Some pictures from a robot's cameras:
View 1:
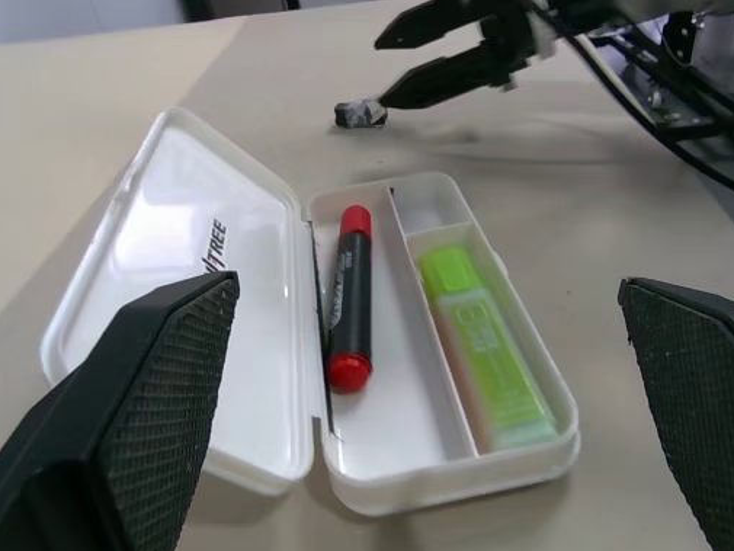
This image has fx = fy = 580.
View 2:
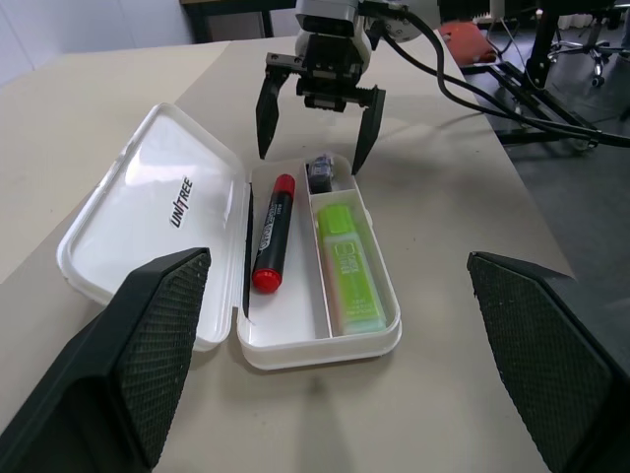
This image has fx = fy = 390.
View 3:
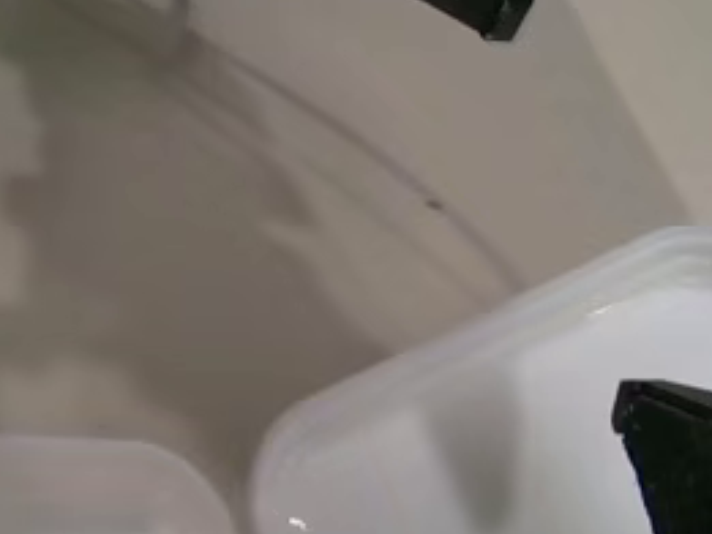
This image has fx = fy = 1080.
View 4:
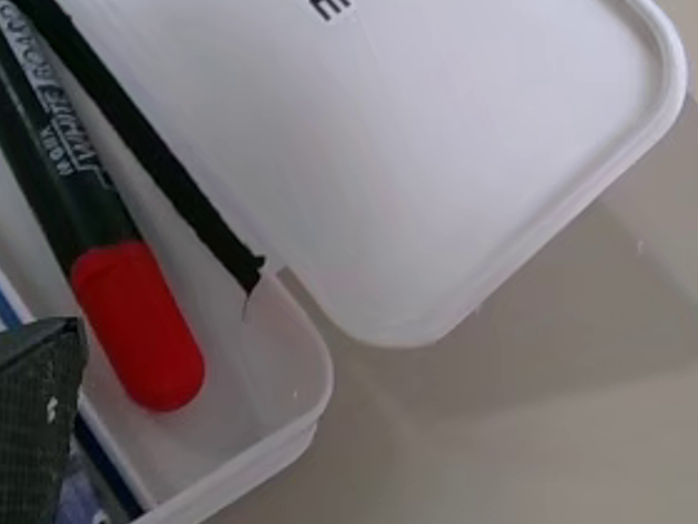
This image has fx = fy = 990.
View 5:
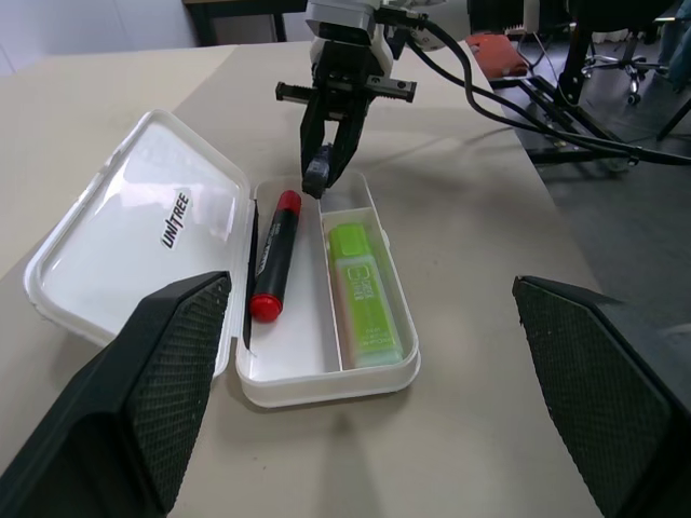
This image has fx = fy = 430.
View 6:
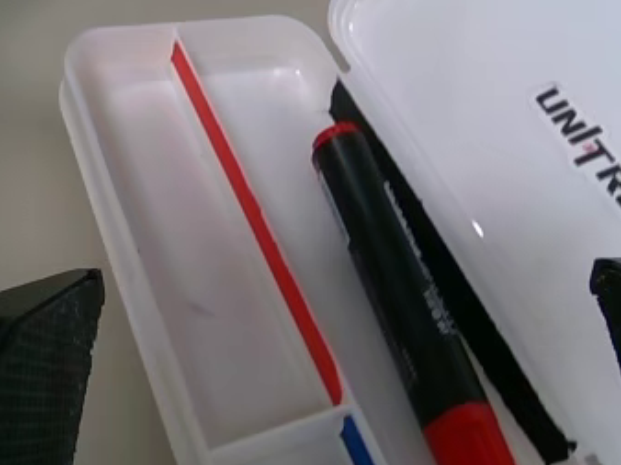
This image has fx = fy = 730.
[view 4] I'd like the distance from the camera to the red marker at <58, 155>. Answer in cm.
The depth is 19.8 centimetres.

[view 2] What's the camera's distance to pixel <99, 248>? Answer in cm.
I'd estimate 17.2 centimetres.

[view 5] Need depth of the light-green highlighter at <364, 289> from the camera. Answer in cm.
Roughly 23.1 centimetres.

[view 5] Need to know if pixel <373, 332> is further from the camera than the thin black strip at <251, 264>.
Nope.

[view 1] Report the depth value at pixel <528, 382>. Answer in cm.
Estimated at 20.3 centimetres.

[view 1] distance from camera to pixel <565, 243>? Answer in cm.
It's about 29.2 centimetres away.

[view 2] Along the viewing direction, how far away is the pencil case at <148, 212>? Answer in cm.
The depth is 21.2 centimetres.

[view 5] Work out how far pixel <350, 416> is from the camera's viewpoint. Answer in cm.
About 19.5 centimetres.

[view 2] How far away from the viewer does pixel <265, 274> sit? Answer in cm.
I'd say 22.8 centimetres.

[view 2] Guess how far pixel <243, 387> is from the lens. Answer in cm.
The depth is 19.8 centimetres.

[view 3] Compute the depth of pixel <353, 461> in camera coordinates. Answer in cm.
18.5 centimetres, roughly.

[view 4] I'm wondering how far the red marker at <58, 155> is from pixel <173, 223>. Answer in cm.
Somewhere around 2.8 centimetres.

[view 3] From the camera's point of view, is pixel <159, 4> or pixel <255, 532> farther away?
Pixel <159, 4> is the farther one.

